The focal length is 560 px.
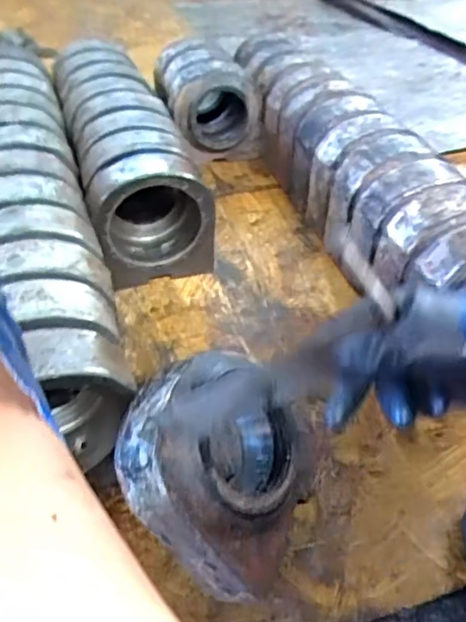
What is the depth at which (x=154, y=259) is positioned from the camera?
1107mm

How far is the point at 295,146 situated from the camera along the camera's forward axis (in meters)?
1.368

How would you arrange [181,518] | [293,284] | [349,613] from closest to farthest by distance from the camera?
[181,518] < [349,613] < [293,284]

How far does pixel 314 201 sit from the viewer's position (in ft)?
4.194

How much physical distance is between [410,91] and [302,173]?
3.700 feet

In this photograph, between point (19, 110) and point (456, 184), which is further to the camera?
point (19, 110)

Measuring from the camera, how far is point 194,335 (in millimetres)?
1018

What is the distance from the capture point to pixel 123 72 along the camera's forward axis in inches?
54.36

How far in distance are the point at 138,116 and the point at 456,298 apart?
0.925 metres

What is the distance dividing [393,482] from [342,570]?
16.0 centimetres

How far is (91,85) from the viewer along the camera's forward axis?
130.7cm

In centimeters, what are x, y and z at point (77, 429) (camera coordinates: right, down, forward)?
(-21.3, 16.2, 76.7)

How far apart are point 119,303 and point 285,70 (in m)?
0.804

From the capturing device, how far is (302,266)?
1.197 metres

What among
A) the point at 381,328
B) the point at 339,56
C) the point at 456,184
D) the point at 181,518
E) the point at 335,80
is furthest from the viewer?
the point at 339,56

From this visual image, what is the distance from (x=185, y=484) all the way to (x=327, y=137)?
2.848 feet

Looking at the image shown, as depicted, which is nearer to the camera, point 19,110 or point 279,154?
point 19,110

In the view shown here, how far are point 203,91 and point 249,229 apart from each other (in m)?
0.403

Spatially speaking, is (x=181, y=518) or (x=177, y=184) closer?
(x=181, y=518)

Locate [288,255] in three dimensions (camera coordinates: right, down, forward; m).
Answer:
(0.123, -0.121, 1.226)

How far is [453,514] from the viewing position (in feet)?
2.505

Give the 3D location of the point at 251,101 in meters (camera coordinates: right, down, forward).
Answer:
(0.048, -0.551, 1.463)

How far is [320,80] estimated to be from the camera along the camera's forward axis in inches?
54.06
